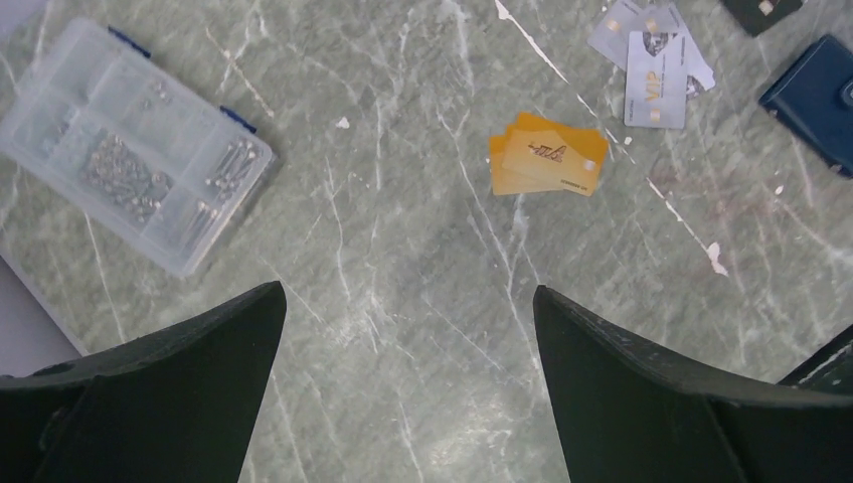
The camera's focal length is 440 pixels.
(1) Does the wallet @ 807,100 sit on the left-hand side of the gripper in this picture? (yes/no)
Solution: no
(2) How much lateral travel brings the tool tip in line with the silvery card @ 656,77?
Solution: right: 0.212 metres
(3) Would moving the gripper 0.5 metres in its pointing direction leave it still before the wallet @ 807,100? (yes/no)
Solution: no
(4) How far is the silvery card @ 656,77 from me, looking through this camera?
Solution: 0.389 metres
